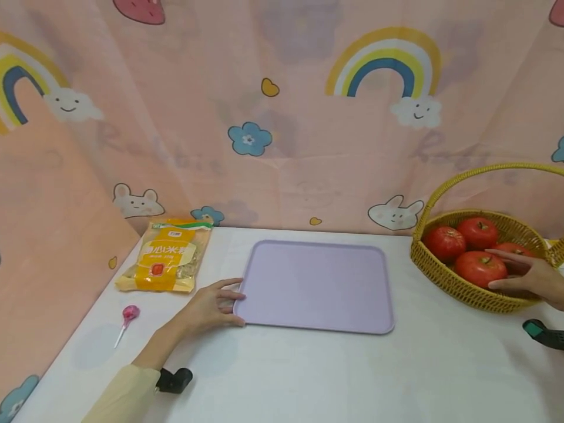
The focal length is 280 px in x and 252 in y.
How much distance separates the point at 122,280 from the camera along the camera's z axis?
60.4 centimetres

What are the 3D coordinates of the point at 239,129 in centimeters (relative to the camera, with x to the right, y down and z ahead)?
(-8.1, -17.4, 55.4)

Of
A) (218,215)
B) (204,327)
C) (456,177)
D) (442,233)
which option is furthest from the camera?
(218,215)

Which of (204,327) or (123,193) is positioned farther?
(123,193)

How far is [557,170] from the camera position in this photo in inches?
15.02

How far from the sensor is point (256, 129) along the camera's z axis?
54.8 cm

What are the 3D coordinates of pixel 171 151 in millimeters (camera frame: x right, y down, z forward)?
(-227, -138, 612)

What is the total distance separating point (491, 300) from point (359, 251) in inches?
10.43

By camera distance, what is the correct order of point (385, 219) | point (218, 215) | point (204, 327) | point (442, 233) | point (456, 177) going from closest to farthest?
1. point (456, 177)
2. point (204, 327)
3. point (442, 233)
4. point (385, 219)
5. point (218, 215)

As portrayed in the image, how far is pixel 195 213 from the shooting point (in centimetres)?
74.1

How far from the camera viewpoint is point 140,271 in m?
0.61

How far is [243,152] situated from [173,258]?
0.932ft

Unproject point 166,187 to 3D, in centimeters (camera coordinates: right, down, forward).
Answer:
(-26.7, -6.3, 68.9)

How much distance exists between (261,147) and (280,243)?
0.829 feet

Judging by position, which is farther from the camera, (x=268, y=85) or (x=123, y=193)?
(x=123, y=193)

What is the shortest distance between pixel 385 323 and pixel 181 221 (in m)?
0.54

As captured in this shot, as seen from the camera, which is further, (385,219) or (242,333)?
(385,219)

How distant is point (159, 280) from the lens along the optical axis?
0.60m

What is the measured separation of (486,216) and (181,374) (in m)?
0.69

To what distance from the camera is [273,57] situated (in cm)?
45.3

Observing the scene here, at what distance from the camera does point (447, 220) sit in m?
0.63

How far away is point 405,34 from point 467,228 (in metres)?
0.44

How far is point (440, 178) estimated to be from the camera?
576 millimetres
